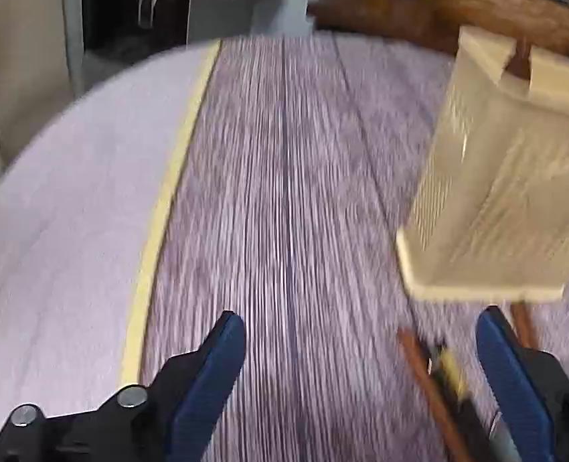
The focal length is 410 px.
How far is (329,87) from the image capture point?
0.447 meters

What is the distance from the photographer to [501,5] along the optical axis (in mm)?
590

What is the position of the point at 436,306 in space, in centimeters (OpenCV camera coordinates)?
(9.7, 5.0, 25.0)

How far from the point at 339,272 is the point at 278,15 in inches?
31.45

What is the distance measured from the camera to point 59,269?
244 mm

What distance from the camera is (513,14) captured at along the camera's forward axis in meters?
0.588

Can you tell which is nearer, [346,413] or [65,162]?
[346,413]

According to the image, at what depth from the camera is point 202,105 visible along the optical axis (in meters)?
0.393

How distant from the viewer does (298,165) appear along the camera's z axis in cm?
34.0

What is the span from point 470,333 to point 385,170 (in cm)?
16.6

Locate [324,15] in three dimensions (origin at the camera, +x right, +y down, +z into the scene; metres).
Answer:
(0.066, -0.433, 0.745)

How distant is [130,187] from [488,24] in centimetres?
69.7

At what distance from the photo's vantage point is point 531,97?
0.143 m

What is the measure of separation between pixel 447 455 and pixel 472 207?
0.134 metres

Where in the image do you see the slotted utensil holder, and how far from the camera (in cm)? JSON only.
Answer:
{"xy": [529, 174], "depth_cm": 17.4}

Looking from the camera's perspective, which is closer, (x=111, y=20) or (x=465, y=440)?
(x=465, y=440)

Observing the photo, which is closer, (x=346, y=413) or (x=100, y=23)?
(x=346, y=413)

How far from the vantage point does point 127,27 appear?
76.1cm
